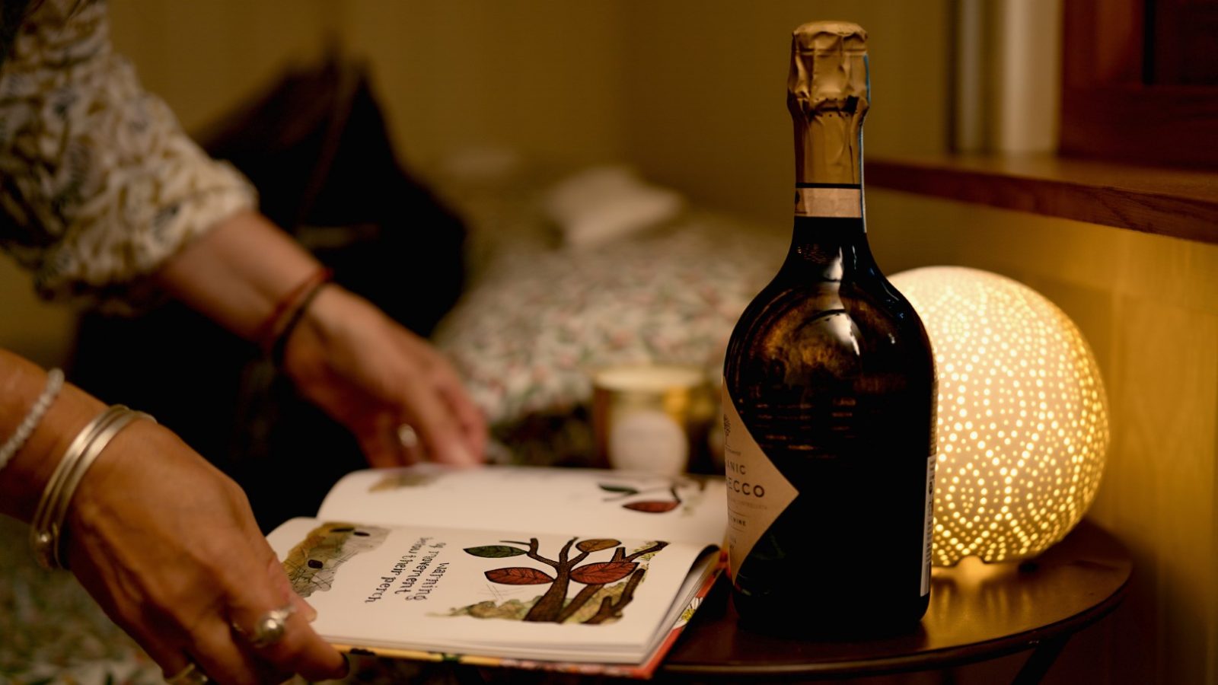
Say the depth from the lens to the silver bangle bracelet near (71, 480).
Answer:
74.5 cm
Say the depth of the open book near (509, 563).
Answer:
79.4 cm
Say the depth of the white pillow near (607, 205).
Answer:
166.3 cm
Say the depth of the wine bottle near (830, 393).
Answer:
71.9 cm
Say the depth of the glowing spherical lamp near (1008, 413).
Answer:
79.6 cm
